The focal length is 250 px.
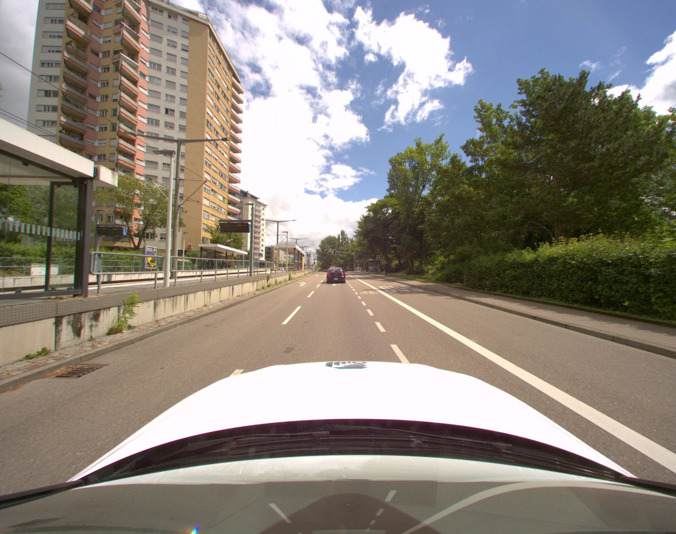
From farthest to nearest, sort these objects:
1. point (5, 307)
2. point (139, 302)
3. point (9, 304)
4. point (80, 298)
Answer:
point (139, 302) → point (80, 298) → point (9, 304) → point (5, 307)

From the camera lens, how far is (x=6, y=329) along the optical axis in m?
3.68

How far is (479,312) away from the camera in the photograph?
8109 millimetres

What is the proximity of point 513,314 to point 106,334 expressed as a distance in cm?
1027

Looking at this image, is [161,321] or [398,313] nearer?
[161,321]

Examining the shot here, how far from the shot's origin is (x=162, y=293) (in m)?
6.95

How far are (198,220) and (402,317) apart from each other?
54.9 m

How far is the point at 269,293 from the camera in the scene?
1447cm

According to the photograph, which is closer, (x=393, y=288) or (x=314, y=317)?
(x=314, y=317)

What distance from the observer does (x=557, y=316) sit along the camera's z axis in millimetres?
6792

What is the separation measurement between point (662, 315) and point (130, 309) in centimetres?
1264

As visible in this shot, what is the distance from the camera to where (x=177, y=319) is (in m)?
7.00

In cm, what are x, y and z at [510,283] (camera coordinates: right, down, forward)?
(759, 81, 1142)

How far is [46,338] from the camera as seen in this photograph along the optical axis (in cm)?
417

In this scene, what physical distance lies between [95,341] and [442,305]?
9.71 meters

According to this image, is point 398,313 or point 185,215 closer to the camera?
point 398,313

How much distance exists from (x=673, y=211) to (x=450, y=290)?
44.4ft

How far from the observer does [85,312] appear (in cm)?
483

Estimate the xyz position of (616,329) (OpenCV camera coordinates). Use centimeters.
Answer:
(565, 131, 522)

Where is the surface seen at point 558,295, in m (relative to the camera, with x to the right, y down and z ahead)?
(7.53, 1.01, 8.82)

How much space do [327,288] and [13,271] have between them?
80.2ft

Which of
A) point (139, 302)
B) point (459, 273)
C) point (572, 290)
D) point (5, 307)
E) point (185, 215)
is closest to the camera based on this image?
point (5, 307)

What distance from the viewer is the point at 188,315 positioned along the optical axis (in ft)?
24.8
